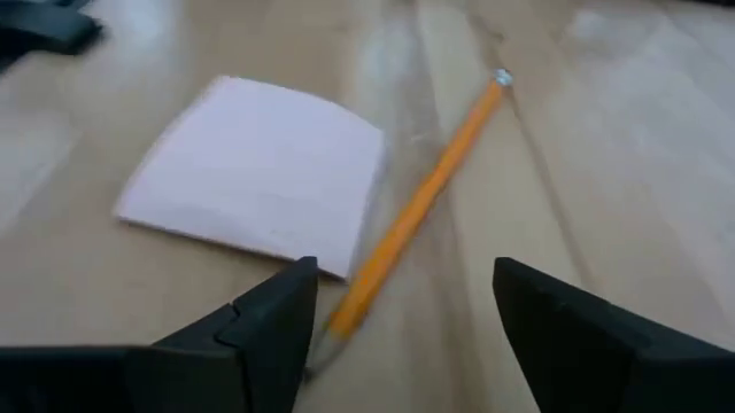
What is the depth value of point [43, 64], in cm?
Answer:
Roughly 15.6 centimeters from the viewpoint.
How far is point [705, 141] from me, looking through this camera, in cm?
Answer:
Looks like 20.2 centimeters.
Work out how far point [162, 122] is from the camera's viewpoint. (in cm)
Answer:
Point [162, 122] sits about 14.5 centimeters away.
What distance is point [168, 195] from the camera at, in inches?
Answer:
It's roughly 4.6 inches from the lens.
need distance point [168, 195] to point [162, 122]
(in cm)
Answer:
~4.4 centimeters
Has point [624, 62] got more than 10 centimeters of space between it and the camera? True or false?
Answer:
True
